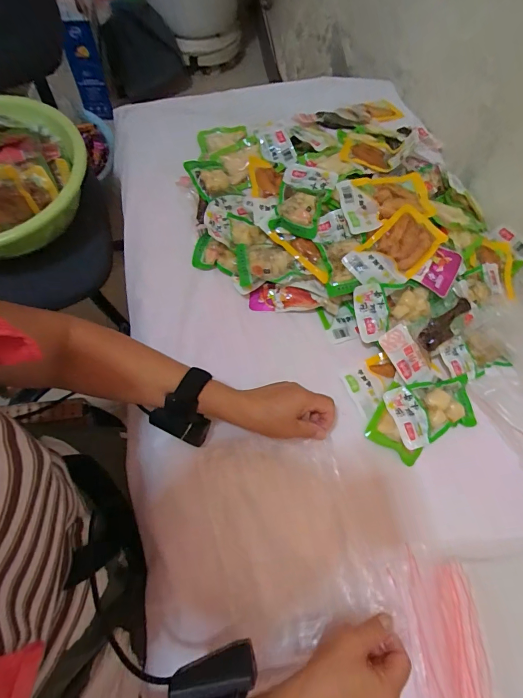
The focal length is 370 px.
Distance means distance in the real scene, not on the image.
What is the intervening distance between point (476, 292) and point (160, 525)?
543 mm

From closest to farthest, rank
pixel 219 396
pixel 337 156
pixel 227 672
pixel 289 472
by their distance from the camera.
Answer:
pixel 227 672 → pixel 219 396 → pixel 289 472 → pixel 337 156

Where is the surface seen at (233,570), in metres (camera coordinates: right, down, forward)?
(-0.031, 0.250, 0.414)

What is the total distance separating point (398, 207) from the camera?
0.537 metres

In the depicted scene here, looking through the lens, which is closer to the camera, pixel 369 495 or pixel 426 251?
pixel 369 495

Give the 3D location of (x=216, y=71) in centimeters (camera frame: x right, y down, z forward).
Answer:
(-19.2, -119.7, 158.6)

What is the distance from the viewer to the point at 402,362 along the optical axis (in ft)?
1.665

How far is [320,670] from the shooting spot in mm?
318

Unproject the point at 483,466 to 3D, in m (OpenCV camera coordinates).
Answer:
(0.292, 0.155, 0.485)

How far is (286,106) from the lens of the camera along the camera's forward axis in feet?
2.697

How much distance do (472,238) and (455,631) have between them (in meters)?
0.528

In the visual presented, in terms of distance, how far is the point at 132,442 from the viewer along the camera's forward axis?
482mm

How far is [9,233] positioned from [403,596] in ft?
2.395

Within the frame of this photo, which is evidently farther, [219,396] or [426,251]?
[426,251]

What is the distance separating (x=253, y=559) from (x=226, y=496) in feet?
0.246

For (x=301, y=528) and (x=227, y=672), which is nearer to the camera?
(x=227, y=672)

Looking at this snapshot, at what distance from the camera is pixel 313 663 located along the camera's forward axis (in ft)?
1.060

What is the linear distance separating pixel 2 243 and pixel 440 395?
2.296 ft

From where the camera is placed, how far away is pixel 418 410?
0.494 m

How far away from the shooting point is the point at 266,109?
32.26 inches

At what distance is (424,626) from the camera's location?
1.321 ft

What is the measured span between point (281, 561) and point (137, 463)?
0.699 feet

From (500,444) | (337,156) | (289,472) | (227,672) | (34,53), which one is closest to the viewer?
(227,672)
